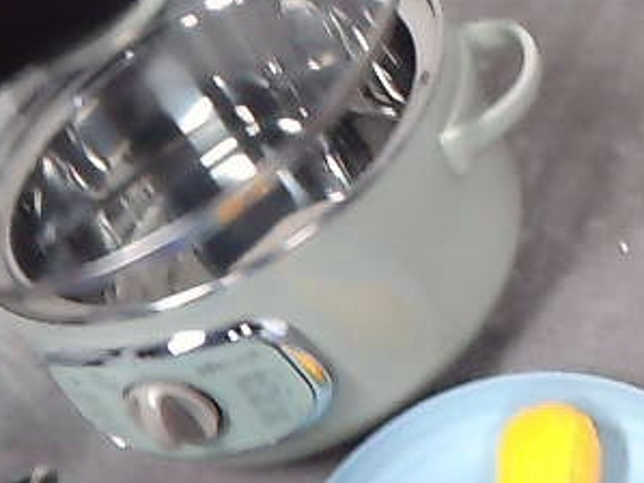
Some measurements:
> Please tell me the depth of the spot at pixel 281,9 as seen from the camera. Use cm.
50.7 cm
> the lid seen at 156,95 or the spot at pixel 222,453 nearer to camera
the spot at pixel 222,453
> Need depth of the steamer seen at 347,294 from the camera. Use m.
0.382 m
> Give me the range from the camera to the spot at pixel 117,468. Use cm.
50.6 cm
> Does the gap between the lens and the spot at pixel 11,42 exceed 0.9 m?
no
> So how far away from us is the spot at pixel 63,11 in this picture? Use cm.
40.0 cm
